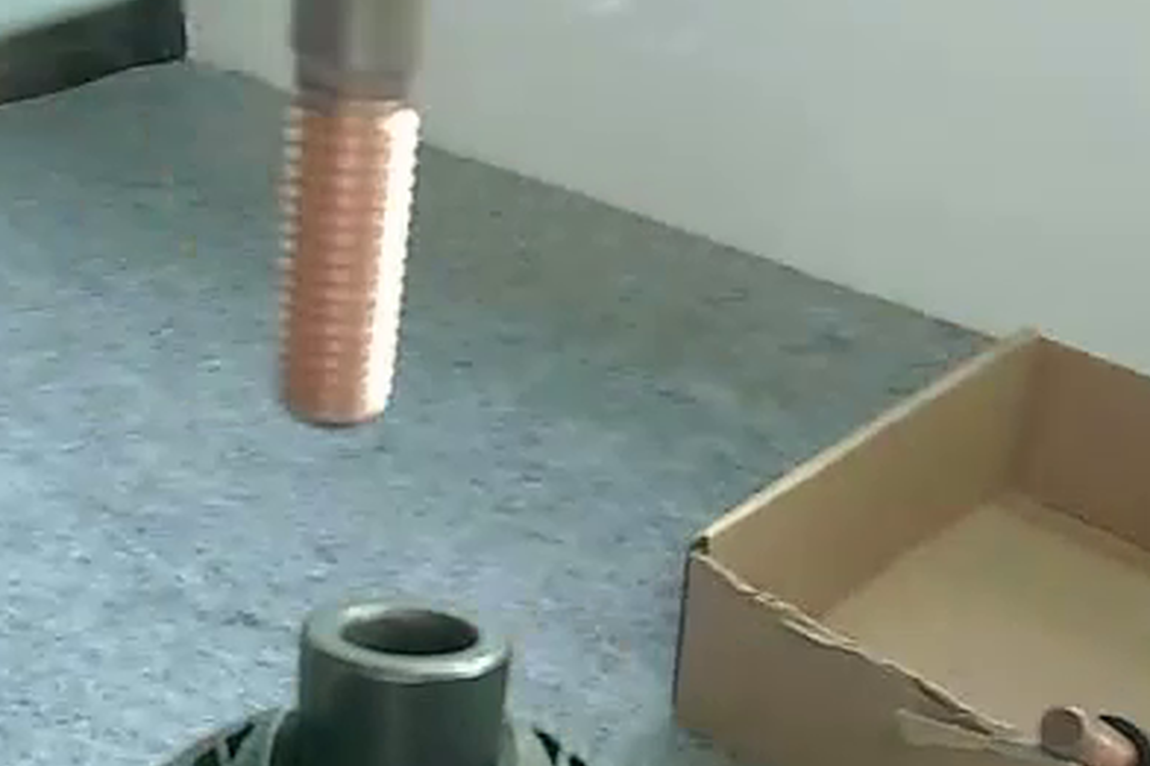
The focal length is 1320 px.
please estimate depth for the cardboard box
~37.5 cm
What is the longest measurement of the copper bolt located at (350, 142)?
~2.6 cm
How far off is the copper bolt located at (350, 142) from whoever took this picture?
~9.6 cm
